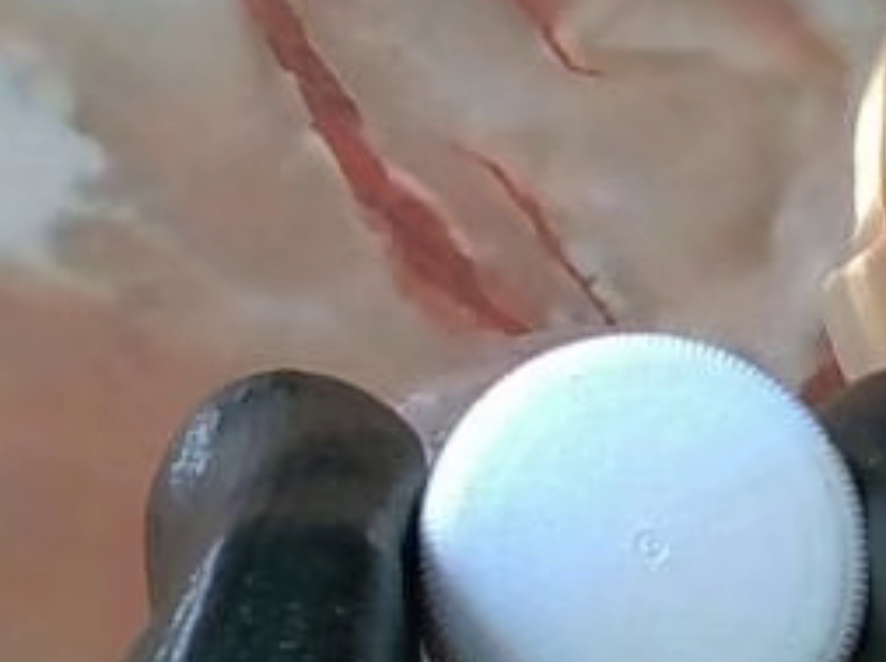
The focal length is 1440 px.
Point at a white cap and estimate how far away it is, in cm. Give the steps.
Pixel: (639, 516)
Endpoints: (421, 562), (863, 562)
Apparent span = 863 - 421 = 442 px
Actual span ≈ 2.7 cm
Depth = focal length × actual span / apparent span = 1440 × 2.7 / 442 = 8.8 cm
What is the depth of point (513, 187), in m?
0.242
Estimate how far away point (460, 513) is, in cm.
8.5
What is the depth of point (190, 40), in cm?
24.7
